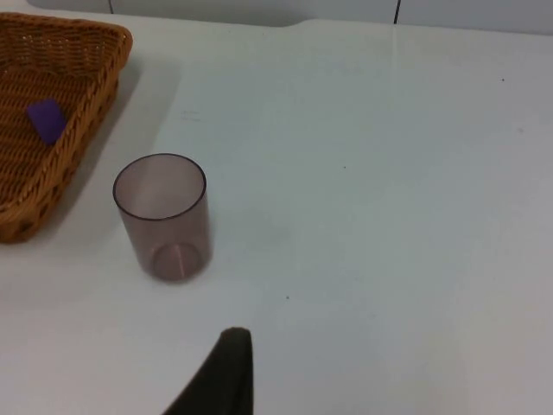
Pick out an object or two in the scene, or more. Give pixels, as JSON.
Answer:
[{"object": "cup", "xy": [162, 217]}, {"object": "basket", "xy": [60, 121]}]

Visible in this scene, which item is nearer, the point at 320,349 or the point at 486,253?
the point at 320,349

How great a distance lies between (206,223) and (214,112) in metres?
0.220

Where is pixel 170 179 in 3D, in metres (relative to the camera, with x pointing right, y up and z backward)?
(-0.086, 0.036, -0.434)

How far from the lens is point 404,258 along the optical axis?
47.3cm

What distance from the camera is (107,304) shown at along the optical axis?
437mm

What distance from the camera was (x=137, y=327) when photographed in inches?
16.69

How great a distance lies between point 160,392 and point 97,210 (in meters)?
0.198

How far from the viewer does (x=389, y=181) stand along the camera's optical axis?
53.7 centimetres

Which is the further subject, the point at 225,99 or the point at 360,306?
the point at 225,99

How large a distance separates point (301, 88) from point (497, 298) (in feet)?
1.094

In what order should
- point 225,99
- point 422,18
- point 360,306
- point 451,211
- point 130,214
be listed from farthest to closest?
1. point 422,18
2. point 225,99
3. point 451,211
4. point 360,306
5. point 130,214

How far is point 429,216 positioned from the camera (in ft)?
1.664

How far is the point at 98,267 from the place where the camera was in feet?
1.513

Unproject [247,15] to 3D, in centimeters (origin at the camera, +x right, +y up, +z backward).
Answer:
(-4.0, 29.3, -75.2)

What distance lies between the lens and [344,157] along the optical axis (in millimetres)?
559

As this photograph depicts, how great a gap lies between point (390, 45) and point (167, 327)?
48.6 centimetres

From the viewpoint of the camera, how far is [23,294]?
1.451 feet
